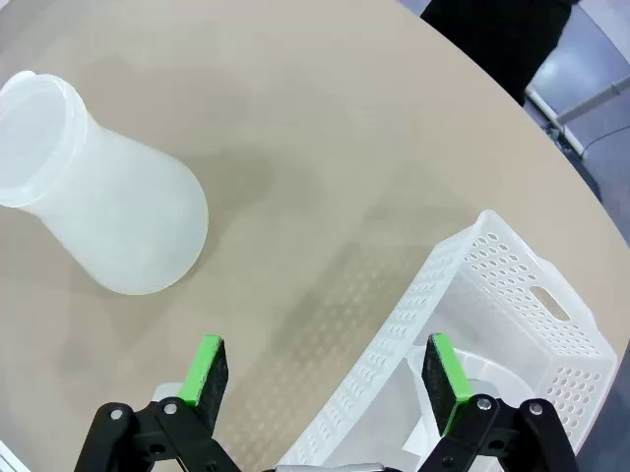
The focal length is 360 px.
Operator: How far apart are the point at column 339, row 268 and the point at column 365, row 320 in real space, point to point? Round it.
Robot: It comes to 4 centimetres.
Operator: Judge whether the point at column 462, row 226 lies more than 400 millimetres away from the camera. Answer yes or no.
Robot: no
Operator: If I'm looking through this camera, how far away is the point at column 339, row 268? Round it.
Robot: It's 27 centimetres away.
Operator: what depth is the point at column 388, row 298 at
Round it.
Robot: The camera is 27 centimetres from the point at column 388, row 298.
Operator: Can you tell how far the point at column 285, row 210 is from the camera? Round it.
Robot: Around 27 centimetres.
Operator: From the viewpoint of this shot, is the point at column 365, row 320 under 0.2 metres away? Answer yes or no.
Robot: no
